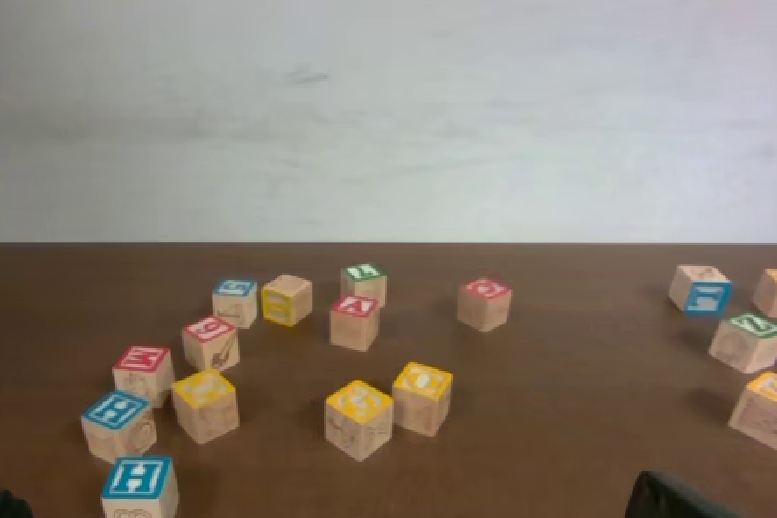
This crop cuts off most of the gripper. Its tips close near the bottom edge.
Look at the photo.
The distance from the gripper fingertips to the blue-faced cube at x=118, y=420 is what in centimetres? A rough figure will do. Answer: approx. 27 centimeters
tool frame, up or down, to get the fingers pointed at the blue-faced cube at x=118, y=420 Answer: down
